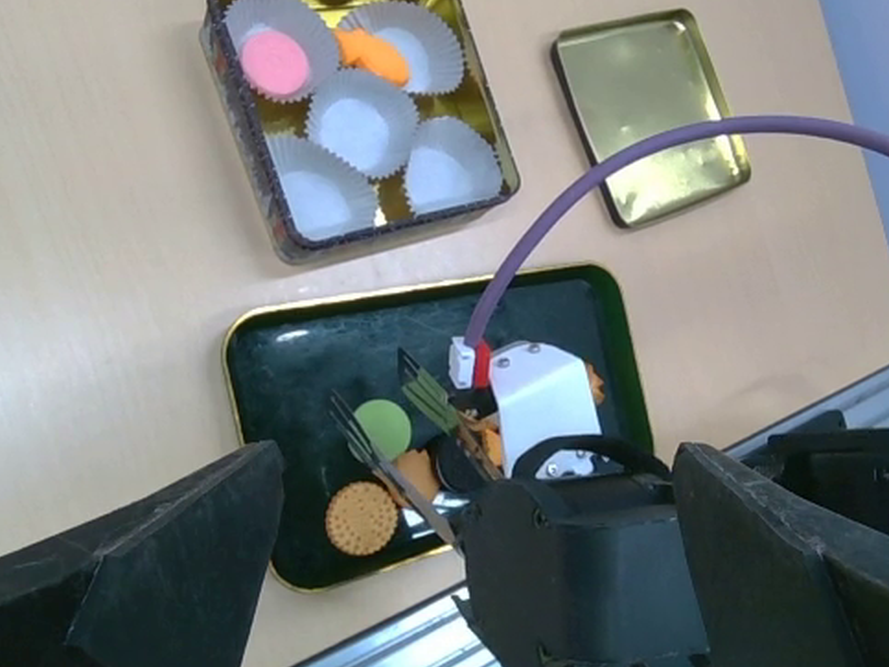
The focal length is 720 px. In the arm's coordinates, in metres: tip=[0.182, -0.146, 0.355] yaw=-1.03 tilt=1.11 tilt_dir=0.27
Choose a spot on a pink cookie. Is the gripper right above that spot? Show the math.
Pink cookie: at (273, 61)
Where the gripper would land: (237, 478)
Gap right in the picture: about 0.005 m
Gap up in the picture: about 0.271 m
Picture right, in the arm's axes = (cos(yaw), sin(yaw)) = (cos(-1.03), sin(-1.03)) = (0.515, -0.857)
Picture up, in the arm's axes = (-sin(yaw), cos(yaw)) = (0.857, 0.515)
Move = gap right * picture right + gap up * picture up = 0.005 * (0.515, -0.857) + 0.271 * (0.857, 0.515) = (0.235, 0.135) m
Target = tip + move = (0.182, -0.146) + (0.235, 0.135) = (0.417, -0.011) m
Length of the move = sqrt(0.235^2 + 0.135^2) = 0.271 m
Lined up (within 0.02 m)? 0.271 >= 0.02, so no
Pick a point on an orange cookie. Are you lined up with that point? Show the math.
Orange cookie: at (363, 513)
Where the gripper would land: (237, 478)
Gap right in the picture: about 0.079 m
Gap up in the picture: about -0.023 m
Picture right, in the arm's axes = (cos(yaw), sin(yaw)) = (cos(-1.03), sin(-1.03)) = (0.515, -0.857)
Picture up, in the arm's axes = (-sin(yaw), cos(yaw)) = (0.857, 0.515)
Move = gap right * picture right + gap up * picture up = 0.079 * (0.515, -0.857) + (-0.023) * (0.857, 0.515) = (0.021, -0.080) m
Target = tip + move = (0.182, -0.146) + (0.021, -0.080) = (0.203, -0.226) m
Length of the move = sqrt(0.021^2 + (-0.080)^2) = 0.083 m
Lined up (within 0.02 m)? 0.083 >= 0.02, so no
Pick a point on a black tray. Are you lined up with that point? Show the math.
Black tray: at (289, 356)
Where the gripper would land: (237, 478)
Gap right in the picture: about 0.029 m
Gap up in the picture: about 0.079 m
Picture right, in the arm's axes = (cos(yaw), sin(yaw)) = (cos(-1.03), sin(-1.03)) = (0.515, -0.857)
Picture up, in the arm's axes = (-sin(yaw), cos(yaw)) = (0.857, 0.515)
Move = gap right * picture right + gap up * picture up = 0.029 * (0.515, -0.857) + 0.079 * (0.857, 0.515) = (0.083, 0.016) m
Target = tip + move = (0.182, -0.146) + (0.083, 0.016) = (0.265, -0.130) m
Length of the move = sqrt(0.083^2 + 0.016^2) = 0.085 m
Lined up (within 0.02 m)? 0.085 >= 0.02, so no
